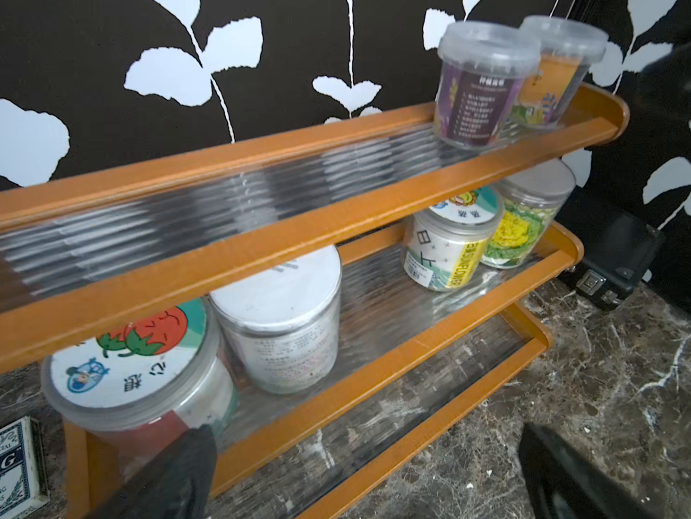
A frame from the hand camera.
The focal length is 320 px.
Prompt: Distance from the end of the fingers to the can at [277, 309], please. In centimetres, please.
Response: 10.5

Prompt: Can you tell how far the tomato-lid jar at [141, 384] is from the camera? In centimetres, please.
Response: 16.2

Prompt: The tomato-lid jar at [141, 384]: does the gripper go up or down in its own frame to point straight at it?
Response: down

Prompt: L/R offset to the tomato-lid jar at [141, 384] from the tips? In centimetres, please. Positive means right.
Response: -11.6

